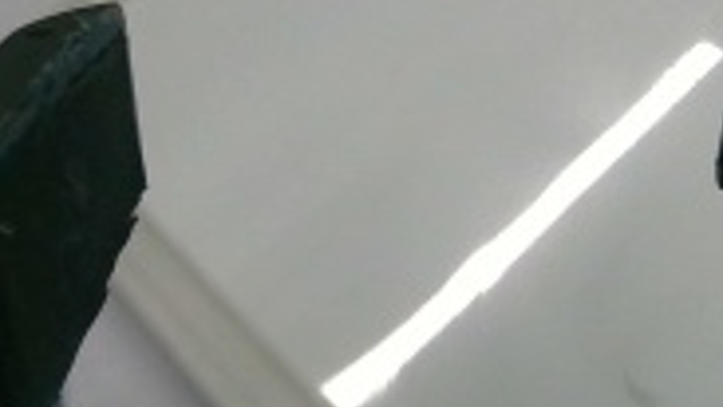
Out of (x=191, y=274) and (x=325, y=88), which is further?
(x=325, y=88)

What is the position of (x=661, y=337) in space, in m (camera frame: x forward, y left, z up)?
(0.181, -0.063, -0.028)

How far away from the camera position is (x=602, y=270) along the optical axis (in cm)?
19.2

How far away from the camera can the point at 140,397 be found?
0.210m

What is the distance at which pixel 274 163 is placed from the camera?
0.752 feet

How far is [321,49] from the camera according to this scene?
249 mm

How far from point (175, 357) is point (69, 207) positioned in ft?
0.423

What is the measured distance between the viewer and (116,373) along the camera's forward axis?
21.4cm

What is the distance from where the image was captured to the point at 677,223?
194 mm

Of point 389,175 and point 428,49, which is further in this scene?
point 428,49

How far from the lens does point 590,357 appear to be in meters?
0.183

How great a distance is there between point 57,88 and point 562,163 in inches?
5.74

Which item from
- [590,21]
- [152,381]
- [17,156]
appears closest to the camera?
[17,156]

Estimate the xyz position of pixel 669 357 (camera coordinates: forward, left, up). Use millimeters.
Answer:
(179, -64, -32)

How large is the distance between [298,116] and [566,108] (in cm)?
7.3

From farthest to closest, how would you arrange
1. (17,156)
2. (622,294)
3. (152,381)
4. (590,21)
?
(590,21)
(152,381)
(622,294)
(17,156)

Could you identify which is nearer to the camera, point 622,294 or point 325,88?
point 622,294

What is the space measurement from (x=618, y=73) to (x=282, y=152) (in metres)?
0.091

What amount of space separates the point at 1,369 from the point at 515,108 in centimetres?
16.5

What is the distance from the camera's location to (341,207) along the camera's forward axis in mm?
217

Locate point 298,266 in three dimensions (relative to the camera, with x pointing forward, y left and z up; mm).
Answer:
(210, 15, -15)

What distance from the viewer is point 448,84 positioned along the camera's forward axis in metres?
0.232

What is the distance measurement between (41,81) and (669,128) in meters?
0.163
